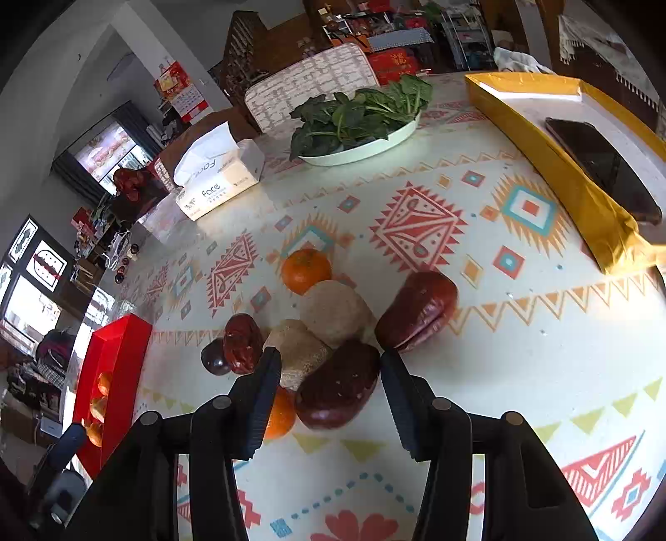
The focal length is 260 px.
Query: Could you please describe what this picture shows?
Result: A black two-fingered gripper reaches toward a cluster of fruit and other rounded items on a patterned tabletop, with a plate of leafy greens, a tissue box, and red and yellow containers around them.
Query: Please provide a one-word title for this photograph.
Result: Tabletop
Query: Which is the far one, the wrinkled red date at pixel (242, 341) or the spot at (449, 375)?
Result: The wrinkled red date at pixel (242, 341)
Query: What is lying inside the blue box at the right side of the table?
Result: The box is yellow; it holds a dark phone.
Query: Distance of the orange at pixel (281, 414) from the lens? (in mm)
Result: Approximately 117 mm
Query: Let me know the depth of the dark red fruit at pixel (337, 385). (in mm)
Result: Approximately 106 mm
